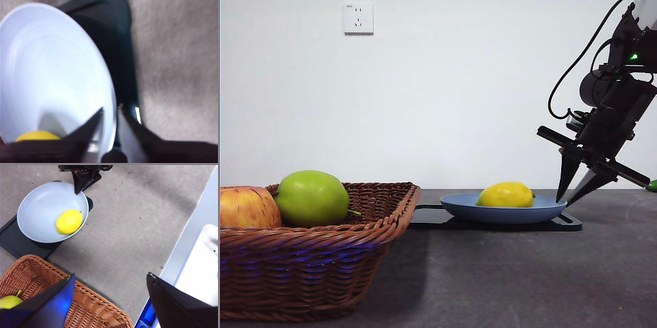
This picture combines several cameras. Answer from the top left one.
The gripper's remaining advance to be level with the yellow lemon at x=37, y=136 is 0.049 m.
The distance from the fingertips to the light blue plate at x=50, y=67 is 0.100 m.
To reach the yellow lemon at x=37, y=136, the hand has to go left.
